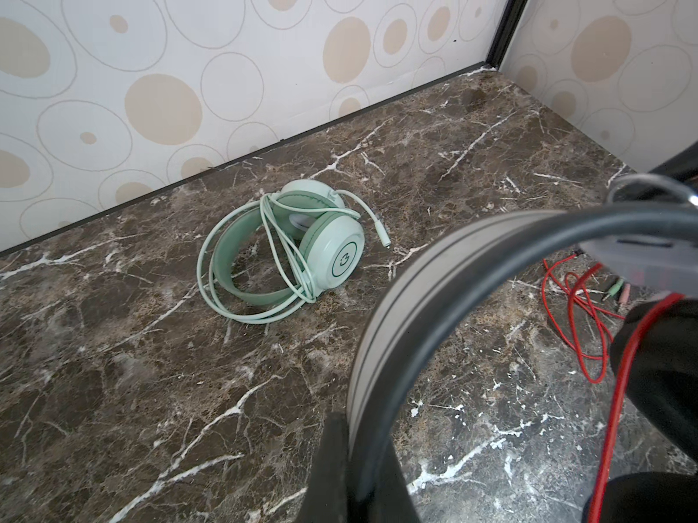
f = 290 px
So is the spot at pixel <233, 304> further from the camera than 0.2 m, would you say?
yes

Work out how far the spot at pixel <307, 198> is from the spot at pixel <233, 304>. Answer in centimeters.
17.6 cm

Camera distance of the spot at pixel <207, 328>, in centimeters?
40.1 cm

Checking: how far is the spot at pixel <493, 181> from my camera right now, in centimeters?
53.1 cm

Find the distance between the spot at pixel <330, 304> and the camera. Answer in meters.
0.419 m

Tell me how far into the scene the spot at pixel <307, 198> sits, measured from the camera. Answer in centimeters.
38.3 cm

